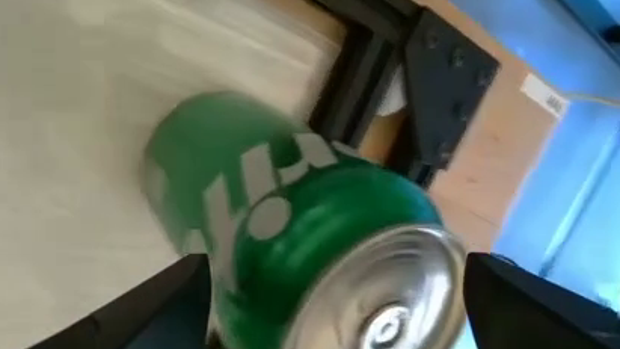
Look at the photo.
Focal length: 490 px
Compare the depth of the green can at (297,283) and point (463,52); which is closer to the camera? The green can at (297,283).
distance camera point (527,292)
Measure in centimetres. 8.6 cm.
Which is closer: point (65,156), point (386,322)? Point (386,322).
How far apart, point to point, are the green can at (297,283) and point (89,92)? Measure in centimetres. 12.3 cm.
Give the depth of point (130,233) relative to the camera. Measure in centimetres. 20.2 cm.
